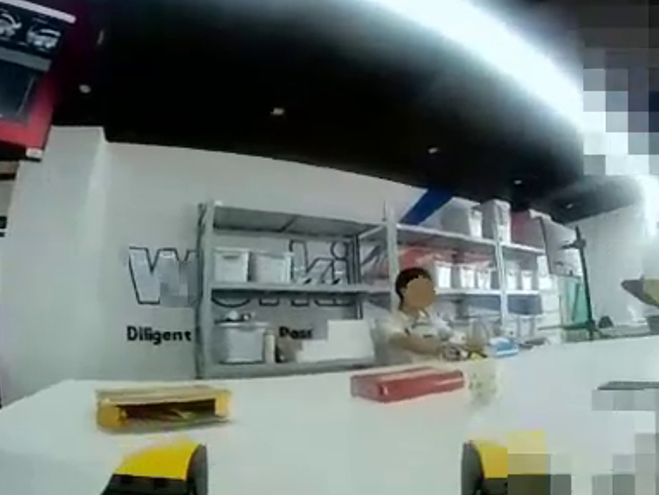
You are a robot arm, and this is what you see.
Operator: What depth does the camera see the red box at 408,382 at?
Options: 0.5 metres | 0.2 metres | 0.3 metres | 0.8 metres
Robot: 0.8 metres
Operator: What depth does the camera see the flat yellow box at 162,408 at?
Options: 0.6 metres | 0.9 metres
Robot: 0.6 metres
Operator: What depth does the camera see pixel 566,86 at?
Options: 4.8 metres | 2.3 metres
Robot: 2.3 metres
